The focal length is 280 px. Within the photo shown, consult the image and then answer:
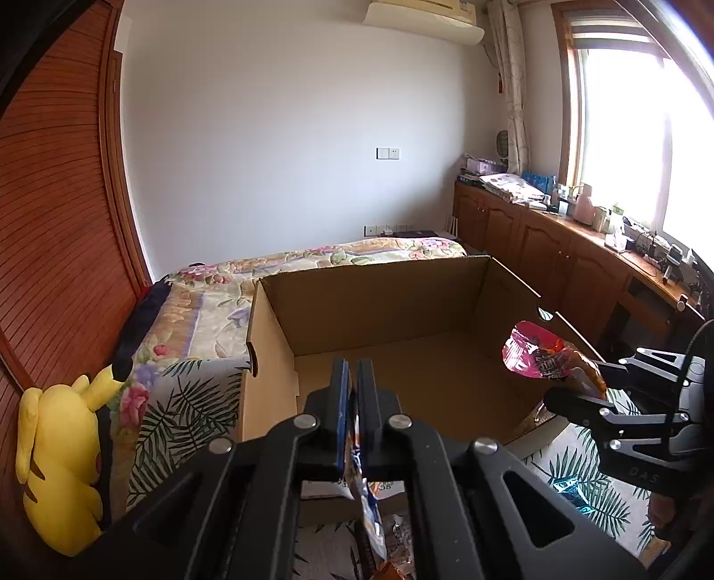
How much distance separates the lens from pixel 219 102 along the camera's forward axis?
1273 millimetres

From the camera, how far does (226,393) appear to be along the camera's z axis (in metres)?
0.297

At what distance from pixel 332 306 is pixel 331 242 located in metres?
1.765

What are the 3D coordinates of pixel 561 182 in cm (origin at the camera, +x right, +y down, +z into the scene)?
(135.7, -75.6, 131.6)

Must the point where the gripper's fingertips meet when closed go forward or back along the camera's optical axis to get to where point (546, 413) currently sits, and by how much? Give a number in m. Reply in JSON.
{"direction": "forward", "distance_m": 0.030}

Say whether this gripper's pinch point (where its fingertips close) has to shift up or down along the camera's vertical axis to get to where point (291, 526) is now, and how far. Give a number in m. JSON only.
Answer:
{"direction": "down", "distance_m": 0.016}

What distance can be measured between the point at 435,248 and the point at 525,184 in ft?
2.993

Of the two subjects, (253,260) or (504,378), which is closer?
(504,378)

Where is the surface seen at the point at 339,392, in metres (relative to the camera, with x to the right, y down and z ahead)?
(-0.006, 0.034, 0.093)

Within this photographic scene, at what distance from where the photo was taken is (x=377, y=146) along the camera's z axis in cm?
170.7

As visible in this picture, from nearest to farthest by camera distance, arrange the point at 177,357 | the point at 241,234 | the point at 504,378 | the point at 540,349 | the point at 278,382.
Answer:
the point at 540,349 → the point at 278,382 → the point at 504,378 → the point at 177,357 → the point at 241,234

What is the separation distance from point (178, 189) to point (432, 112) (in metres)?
1.891

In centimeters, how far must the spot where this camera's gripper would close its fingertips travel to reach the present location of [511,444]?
11.1

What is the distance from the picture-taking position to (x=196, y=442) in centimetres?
23.5

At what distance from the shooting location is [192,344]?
659mm

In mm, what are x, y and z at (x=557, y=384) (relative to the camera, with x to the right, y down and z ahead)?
(128, 56, 134)

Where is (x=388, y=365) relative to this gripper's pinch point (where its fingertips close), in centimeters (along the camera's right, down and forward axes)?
(4.2, 5.4, 21.3)

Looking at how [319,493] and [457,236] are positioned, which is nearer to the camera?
[319,493]

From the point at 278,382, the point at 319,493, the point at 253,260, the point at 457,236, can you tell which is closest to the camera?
the point at 319,493

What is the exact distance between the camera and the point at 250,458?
0.210 feet

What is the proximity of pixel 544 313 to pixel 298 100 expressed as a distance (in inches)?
71.93

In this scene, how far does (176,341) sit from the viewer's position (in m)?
0.646

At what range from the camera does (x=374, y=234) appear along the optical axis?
2.067 metres

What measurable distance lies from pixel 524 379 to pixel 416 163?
1906mm

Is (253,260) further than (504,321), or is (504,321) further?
(253,260)

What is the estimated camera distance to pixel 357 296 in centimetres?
32.5

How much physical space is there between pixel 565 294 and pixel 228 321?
154.6 cm
